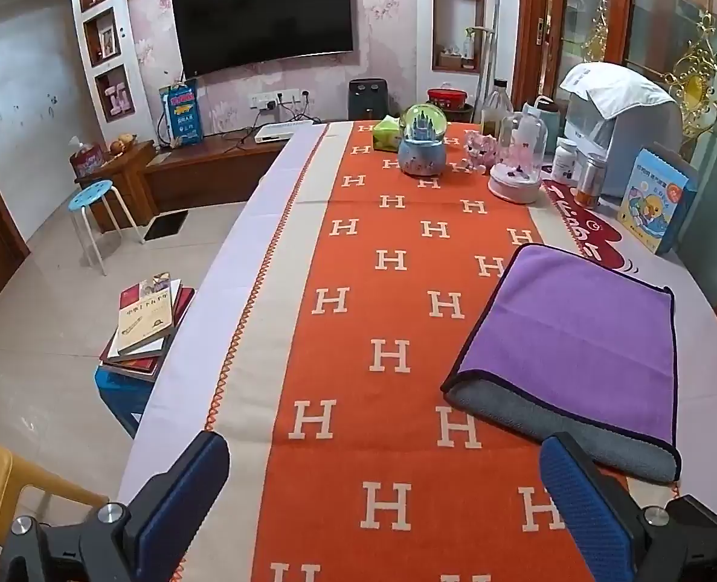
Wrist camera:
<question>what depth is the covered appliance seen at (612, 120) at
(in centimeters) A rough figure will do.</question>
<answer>59</answer>
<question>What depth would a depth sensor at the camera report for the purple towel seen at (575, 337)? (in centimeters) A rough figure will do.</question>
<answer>42</answer>
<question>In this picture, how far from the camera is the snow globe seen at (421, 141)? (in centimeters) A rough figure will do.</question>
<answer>71</answer>
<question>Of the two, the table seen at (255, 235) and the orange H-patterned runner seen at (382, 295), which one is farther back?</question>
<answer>table</answer>
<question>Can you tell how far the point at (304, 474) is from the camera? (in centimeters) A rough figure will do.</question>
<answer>33</answer>
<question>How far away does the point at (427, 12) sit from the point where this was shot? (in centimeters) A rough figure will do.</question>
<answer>167</answer>
